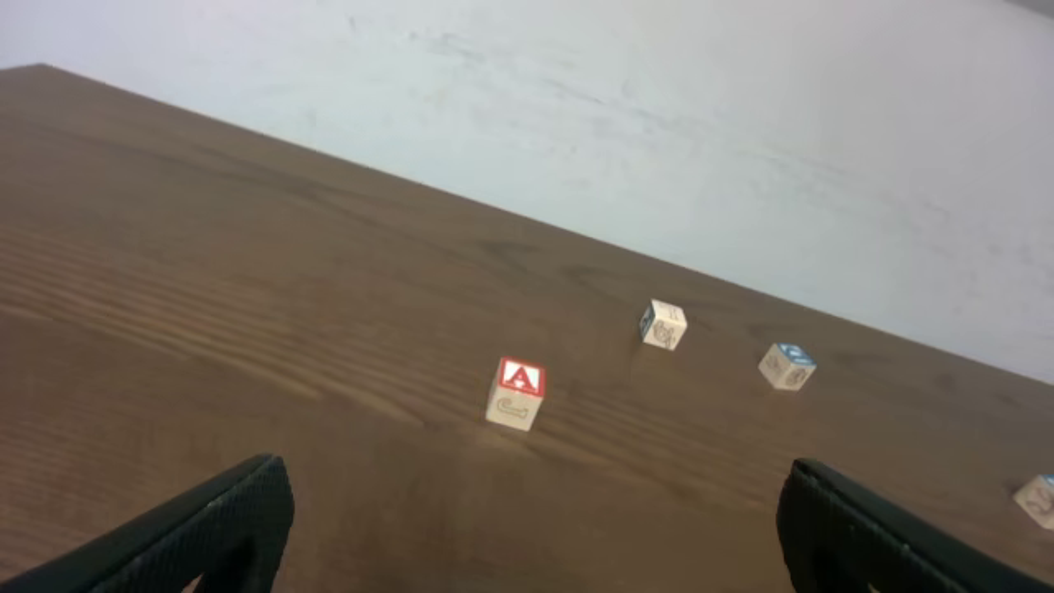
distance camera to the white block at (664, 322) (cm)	45.8
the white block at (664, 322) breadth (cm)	3.9
